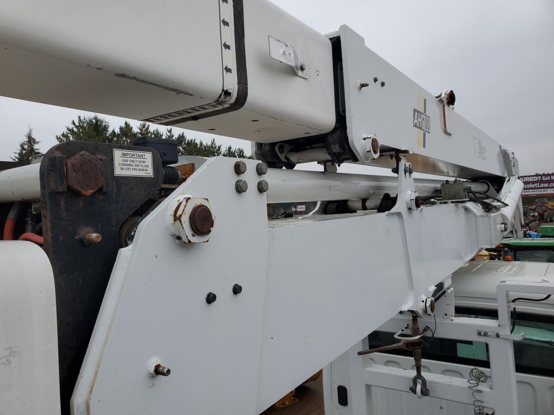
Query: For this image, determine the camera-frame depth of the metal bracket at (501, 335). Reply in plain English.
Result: Roughly 10.2 ft from the viewpoint.
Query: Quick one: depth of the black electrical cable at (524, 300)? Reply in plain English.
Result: Roughly 11.1 ft from the viewpoint.
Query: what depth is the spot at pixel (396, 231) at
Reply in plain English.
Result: The depth is 8.4 ft.
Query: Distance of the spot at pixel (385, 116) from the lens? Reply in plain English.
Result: Somewhere near 8.7 ft.
